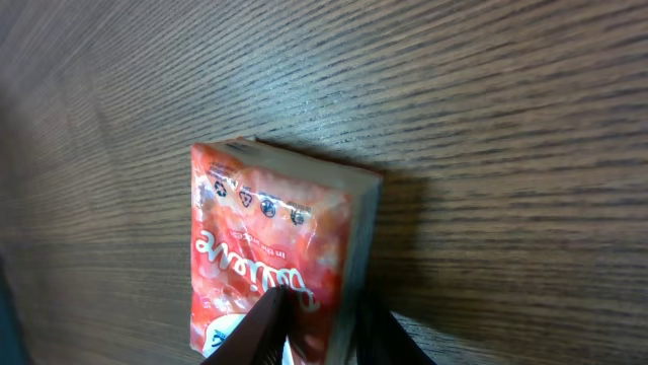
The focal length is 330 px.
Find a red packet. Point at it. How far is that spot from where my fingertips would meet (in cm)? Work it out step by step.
Where the fingertips would meet: pixel (320, 302), depth ~ 9.5 cm
Red packet: pixel (285, 204), depth ~ 8.2 cm
Forward = object depth - fingertip depth = 8.2 - 9.5 = -1.3 cm
Right of the fingertips ~ -0.9 cm
Down from the fingertips ~ -2.9 cm
Distance = sqrt(forward**2 + right**2 + down**2) = sqrt((-1.3)**2 + (-0.9)**2 + (-2.9)**2) = 3.3 cm
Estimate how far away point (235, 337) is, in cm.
6.4
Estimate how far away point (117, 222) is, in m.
0.181
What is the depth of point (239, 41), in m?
0.113
